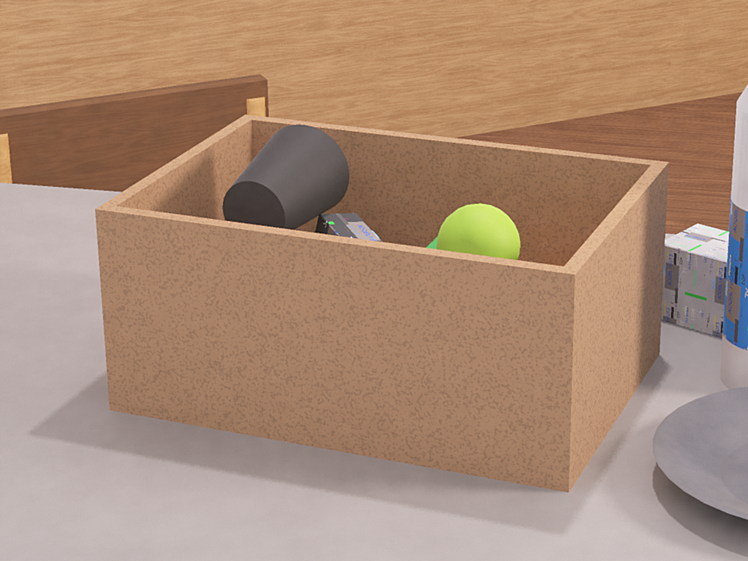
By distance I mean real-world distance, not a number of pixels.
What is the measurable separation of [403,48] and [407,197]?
3500 millimetres

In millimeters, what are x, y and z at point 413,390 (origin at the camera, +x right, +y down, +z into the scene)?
(29, 81, 1386)

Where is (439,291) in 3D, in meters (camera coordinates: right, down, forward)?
(0.046, 0.008, 1.348)

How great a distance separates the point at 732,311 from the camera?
1.499 m

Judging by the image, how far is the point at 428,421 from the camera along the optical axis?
1.390 m

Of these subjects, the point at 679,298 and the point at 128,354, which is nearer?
the point at 128,354

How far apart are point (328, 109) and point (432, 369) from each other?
3.703m

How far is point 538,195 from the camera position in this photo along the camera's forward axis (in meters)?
1.567

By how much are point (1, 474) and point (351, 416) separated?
264 millimetres

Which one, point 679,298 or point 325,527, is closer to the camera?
point 325,527

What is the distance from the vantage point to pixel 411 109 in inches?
202.49

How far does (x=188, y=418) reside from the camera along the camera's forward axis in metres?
1.475

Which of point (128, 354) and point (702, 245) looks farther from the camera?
point (702, 245)

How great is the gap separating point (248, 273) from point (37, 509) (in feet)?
0.757

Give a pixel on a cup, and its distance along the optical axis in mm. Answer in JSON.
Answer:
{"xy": [289, 180], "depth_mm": 1485}

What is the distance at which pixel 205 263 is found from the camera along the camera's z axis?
141.7 centimetres

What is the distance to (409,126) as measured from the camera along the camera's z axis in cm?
515.9

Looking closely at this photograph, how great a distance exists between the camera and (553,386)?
1.340 metres
